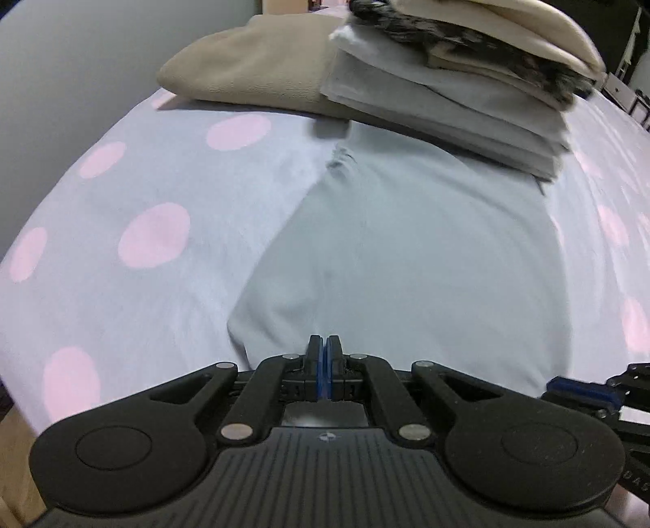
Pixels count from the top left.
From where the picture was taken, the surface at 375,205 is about 24.0 centimetres away.
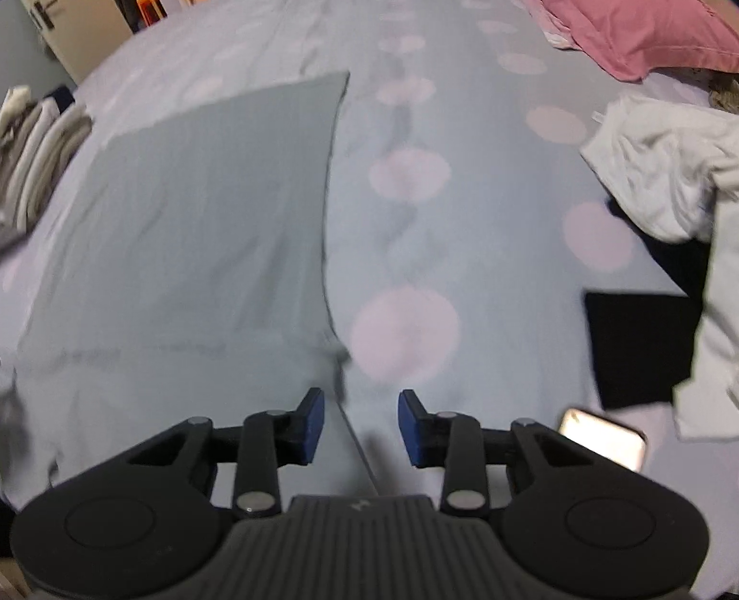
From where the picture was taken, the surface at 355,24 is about 46.7 centimetres away.
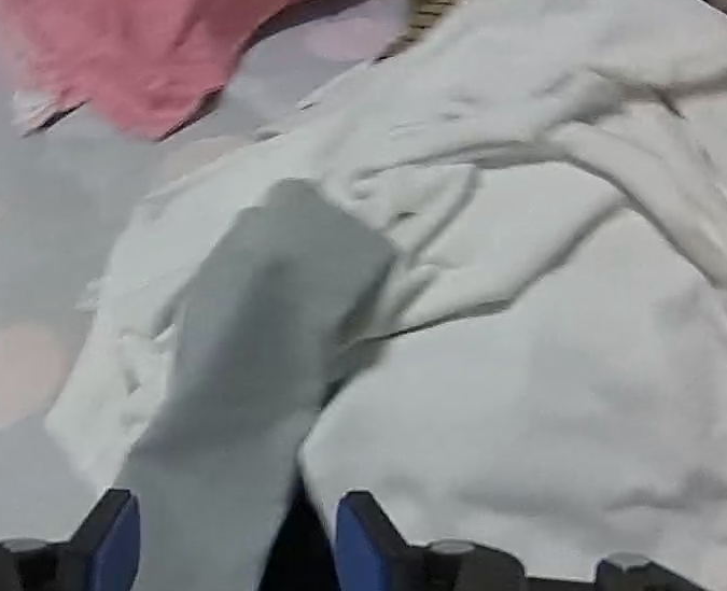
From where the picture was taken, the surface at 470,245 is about 26.4 centimetres away.
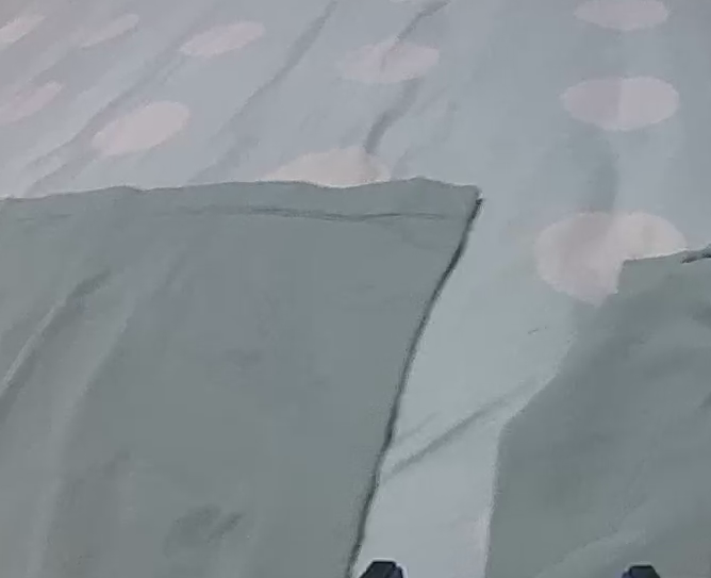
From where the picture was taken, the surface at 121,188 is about 48.2 centimetres away.
